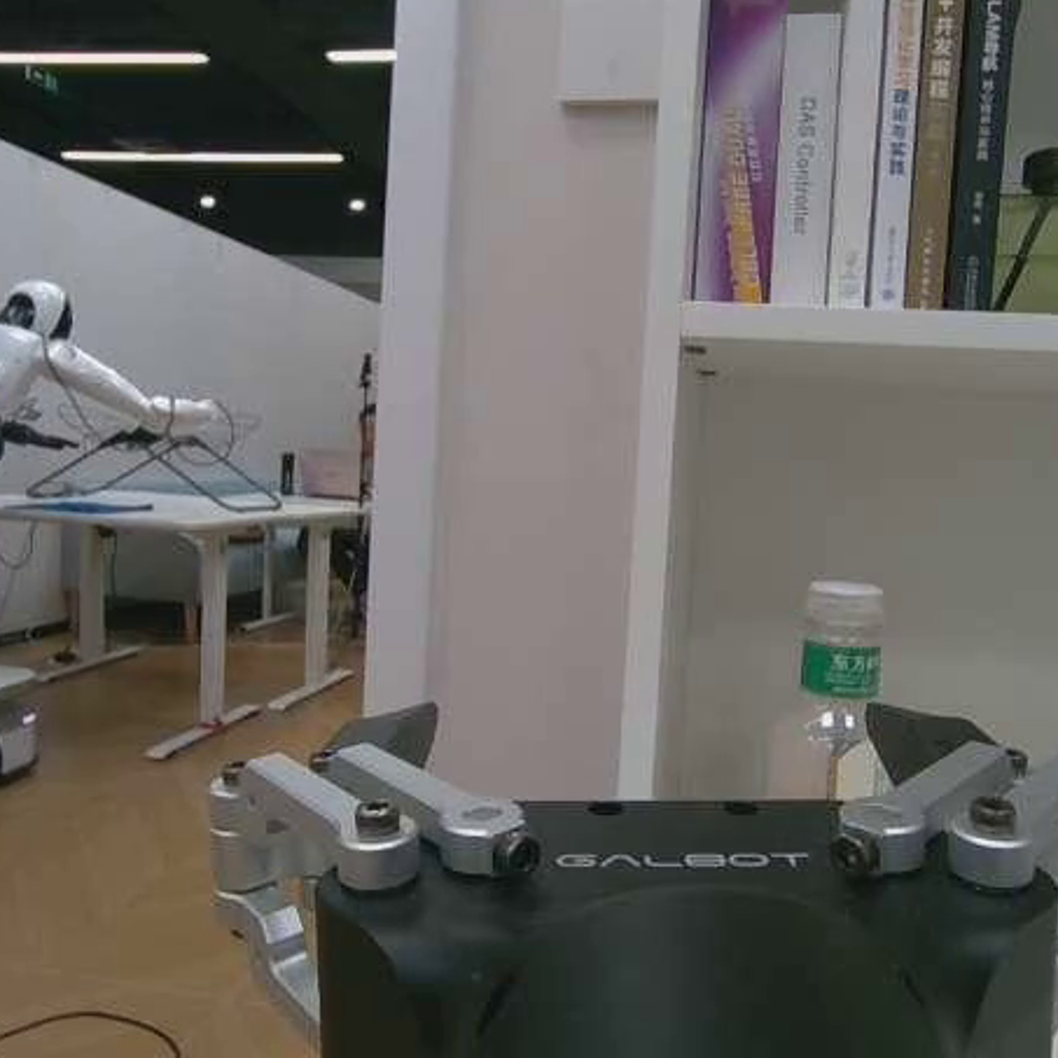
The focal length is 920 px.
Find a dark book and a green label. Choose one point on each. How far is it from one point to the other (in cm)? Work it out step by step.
Dark book: at (993, 5), depth: about 48.1 cm
Green label: at (832, 671), depth: about 47.8 cm
Offset across the image: about 36.1 cm
Depth offset = 48.1 - 47.8 = 0.3 cm
Total distance = sqrt(offset across the image^2 + depth offset^2) = sqrt(36.1^2 + 0.3^2) = 36.1 cm
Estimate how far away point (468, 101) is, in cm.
73.2
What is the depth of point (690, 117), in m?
0.46
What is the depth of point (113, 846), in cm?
222.6
